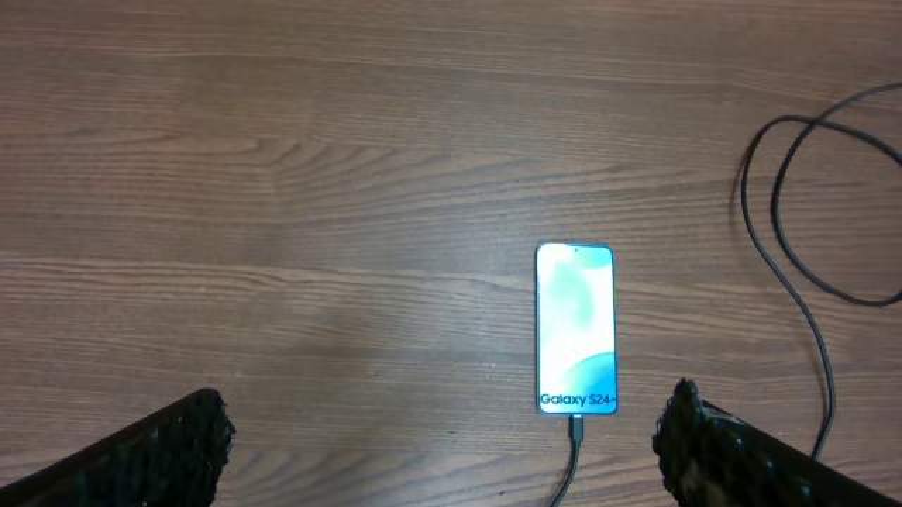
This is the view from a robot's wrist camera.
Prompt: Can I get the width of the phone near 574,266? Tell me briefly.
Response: The estimated width of the phone near 574,266 is 2.9 inches.

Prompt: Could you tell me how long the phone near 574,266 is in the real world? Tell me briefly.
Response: Judging from the image, the phone near 574,266 is about 6.2 inches long.

